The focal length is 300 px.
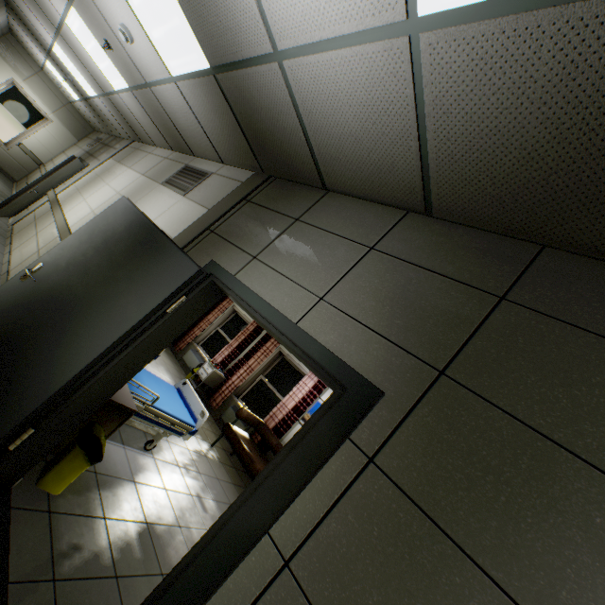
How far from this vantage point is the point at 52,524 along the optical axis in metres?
2.22

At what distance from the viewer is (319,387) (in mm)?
6945

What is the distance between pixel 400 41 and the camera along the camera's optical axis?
1.33 m

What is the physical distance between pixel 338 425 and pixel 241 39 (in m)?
2.51

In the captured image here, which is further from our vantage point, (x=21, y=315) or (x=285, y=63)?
(x=21, y=315)

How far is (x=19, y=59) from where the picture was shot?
9523 millimetres

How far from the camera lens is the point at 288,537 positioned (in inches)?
46.7

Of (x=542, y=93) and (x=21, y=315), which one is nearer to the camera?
(x=542, y=93)

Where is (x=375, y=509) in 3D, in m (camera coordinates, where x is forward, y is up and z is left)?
(1.14, -0.78, -0.28)

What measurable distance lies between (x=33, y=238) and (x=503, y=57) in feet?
22.5

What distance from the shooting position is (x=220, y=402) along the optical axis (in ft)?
25.2

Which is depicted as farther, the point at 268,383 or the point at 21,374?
the point at 268,383

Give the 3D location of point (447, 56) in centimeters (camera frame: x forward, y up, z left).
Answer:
(124, 101, -60)

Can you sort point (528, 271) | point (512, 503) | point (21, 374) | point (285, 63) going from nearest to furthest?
1. point (512, 503)
2. point (528, 271)
3. point (285, 63)
4. point (21, 374)

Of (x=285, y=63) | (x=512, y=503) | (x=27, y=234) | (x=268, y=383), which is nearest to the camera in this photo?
(x=512, y=503)

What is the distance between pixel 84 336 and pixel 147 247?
876mm

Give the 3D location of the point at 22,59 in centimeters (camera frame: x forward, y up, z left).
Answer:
(955, 769, 885)

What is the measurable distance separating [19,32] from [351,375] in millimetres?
12649

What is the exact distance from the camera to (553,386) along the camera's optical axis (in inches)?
45.9

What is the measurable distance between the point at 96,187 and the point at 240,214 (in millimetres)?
4608

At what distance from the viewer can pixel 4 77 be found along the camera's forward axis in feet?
31.1

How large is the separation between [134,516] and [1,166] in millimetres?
13101

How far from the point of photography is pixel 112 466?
3.23 metres
